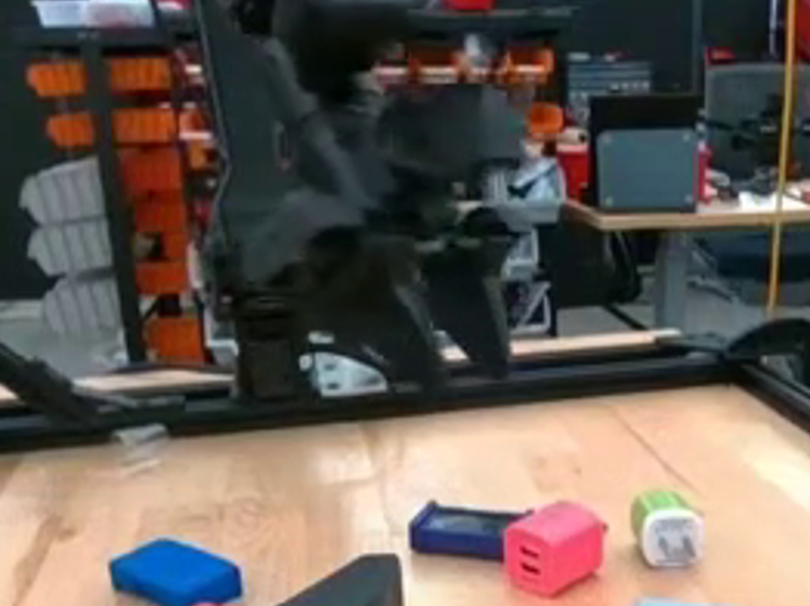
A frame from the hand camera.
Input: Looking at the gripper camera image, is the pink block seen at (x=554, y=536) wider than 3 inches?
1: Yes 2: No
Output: 2
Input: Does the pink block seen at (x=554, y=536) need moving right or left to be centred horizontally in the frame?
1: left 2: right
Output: 1
